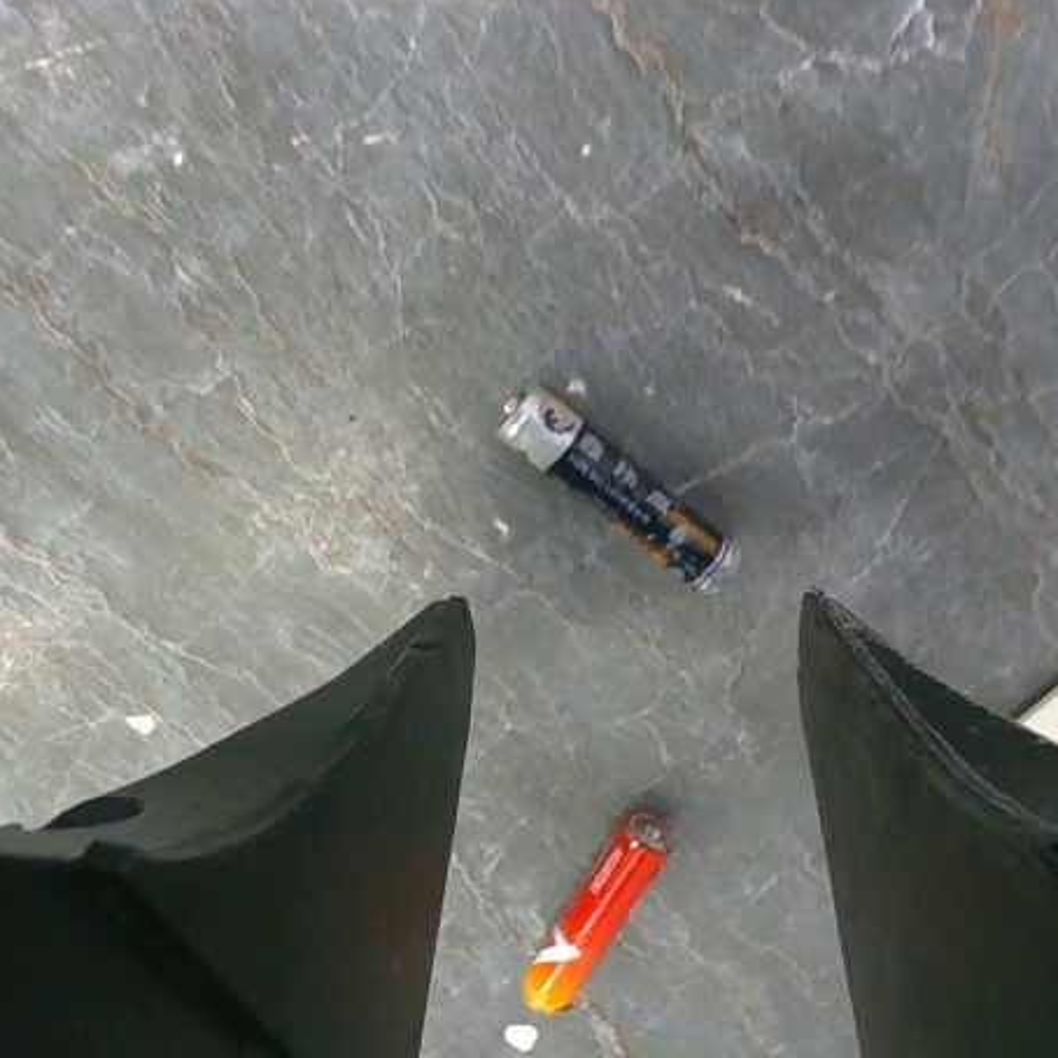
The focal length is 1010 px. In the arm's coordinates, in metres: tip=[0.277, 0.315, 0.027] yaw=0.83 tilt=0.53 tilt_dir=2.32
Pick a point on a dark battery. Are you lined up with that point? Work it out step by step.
Dark battery: pixel (541, 429)
Where the gripper would land: (630, 574)
Gap right in the picture ≈ -0.013 m
Gap up in the picture ≈ 0.027 m
Picture right, in the arm's axes = (cos(yaw), sin(yaw)) = (cos(0.83), sin(0.83)) = (0.675, 0.738)
Picture up, in the arm's axes = (-sin(yaw), cos(yaw)) = (-0.738, 0.675)
Move = gap right · picture right + gap up · picture up = -0.013 · (0.675, 0.738) + 0.027 · (-0.738, 0.675) = (-0.029, 0.009) m
Target = tip + move = (0.277, 0.315) + (-0.029, 0.009) = (0.248, 0.324) m
Length of the move = √((-0.029)² + 0.009²) = 0.030 m
Lined up (within 0.02 m)? 0.030 ≥ 0.02, so no
